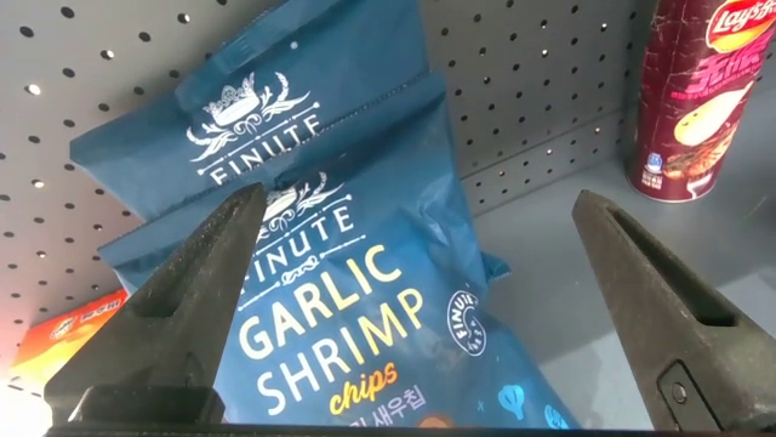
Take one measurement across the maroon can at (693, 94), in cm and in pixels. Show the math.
Actual size ≈ 7.1 cm
Opposite edges: (641, 82), (744, 107)
Size in pixels = √((744 - 641)² + (107 - 82)²) = 106 px
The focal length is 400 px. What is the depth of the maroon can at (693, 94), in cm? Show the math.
Distance from the camera = focal length · actual size / size in pixels = 400 · 7.1 / 106 = 26.8 cm
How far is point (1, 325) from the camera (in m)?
0.33
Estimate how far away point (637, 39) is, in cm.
31.3
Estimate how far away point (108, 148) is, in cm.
20.8
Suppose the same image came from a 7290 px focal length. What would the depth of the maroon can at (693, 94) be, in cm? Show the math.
Distance from the camera = focal length · actual size / size in pixels = 7290 · 7.1 / 106 = 488.3 cm
